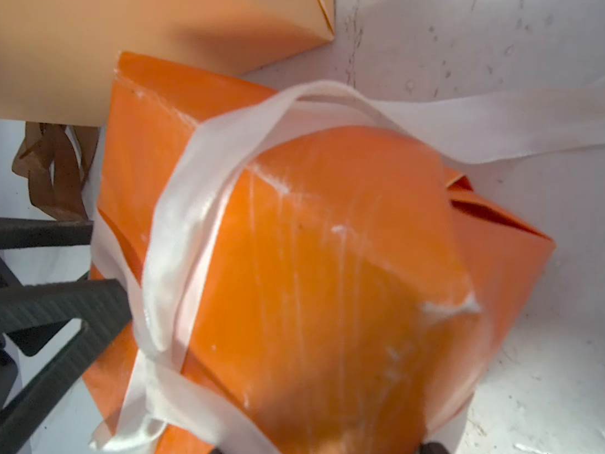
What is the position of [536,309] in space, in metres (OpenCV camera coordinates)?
(0.077, 0.025, 0.116)

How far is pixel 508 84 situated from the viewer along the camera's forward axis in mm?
121

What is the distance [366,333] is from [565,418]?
94 millimetres

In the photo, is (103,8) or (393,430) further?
(103,8)

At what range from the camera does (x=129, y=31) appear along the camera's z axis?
148 millimetres

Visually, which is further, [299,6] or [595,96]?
[299,6]

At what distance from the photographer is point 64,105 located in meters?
0.243

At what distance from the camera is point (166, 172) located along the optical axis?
10.8cm

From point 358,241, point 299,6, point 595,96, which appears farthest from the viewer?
point 299,6

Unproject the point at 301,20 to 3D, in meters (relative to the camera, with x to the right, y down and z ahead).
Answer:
(0.000, -0.074, 0.150)

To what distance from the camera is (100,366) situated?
5.87 inches

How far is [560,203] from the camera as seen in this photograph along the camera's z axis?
11.2 cm

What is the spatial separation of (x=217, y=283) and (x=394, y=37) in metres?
0.114

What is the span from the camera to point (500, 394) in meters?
0.124

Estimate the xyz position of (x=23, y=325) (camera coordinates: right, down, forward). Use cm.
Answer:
(-8.6, 2.9, 11.9)

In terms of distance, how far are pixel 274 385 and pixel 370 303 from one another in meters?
0.029

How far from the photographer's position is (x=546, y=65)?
0.374ft

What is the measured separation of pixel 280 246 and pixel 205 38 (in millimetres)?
113

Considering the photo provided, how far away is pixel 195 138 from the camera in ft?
0.317

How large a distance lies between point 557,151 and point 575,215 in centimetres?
1.9

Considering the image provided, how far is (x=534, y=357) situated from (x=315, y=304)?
0.298 ft

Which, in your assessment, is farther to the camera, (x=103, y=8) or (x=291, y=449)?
(x=103, y=8)

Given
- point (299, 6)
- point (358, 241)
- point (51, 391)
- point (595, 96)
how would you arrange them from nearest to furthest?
point (358, 241)
point (595, 96)
point (51, 391)
point (299, 6)
